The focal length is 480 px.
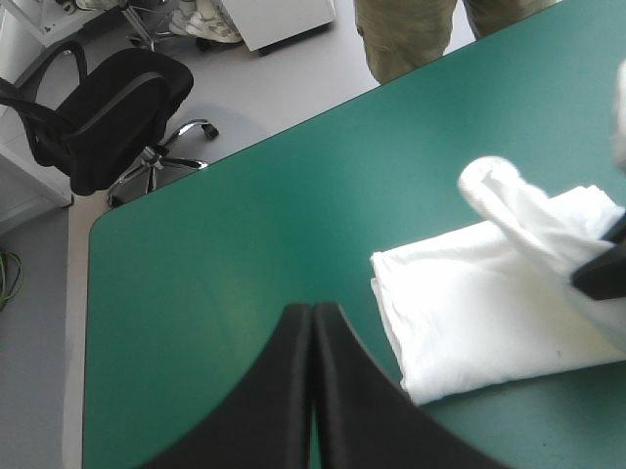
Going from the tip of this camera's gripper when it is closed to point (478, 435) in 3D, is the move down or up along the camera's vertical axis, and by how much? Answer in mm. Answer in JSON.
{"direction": "down", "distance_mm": 159}

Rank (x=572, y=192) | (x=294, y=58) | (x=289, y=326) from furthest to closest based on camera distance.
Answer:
(x=294, y=58) → (x=572, y=192) → (x=289, y=326)

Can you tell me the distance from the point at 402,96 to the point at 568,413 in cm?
41.0

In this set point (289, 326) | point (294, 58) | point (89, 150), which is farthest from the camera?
point (294, 58)

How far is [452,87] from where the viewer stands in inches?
24.34

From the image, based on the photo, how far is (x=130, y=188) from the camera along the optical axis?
2062mm

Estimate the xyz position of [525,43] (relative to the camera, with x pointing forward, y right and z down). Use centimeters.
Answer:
(61.3, 27.2, -21.0)

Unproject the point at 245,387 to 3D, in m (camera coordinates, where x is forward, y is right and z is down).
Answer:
(0.080, -0.011, 0.029)

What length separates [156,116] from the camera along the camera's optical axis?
5.142 ft

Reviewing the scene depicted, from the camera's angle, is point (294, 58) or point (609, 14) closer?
point (609, 14)

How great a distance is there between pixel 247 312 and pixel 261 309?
0.02 m

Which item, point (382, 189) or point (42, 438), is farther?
point (42, 438)

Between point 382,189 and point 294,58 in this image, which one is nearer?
point 382,189

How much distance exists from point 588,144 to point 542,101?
0.256ft

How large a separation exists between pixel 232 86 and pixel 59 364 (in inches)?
52.15

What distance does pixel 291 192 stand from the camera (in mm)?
625

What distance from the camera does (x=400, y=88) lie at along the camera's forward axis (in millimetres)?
651

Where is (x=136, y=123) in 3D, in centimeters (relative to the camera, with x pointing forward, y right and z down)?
(150.7, -53.5, -27.0)

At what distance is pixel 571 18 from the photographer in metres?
0.61

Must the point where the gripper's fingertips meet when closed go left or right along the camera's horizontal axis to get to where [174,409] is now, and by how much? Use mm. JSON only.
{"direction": "left", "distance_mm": 147}

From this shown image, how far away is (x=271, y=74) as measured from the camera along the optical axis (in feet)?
7.00

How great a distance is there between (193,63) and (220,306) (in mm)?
2076

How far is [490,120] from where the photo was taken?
0.57m

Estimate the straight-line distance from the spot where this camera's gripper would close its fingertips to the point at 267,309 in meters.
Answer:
0.44

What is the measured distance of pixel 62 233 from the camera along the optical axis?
212.4cm

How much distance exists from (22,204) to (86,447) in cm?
192.9

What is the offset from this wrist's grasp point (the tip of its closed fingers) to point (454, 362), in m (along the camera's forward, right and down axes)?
(0.308, 0.126, 0.103)
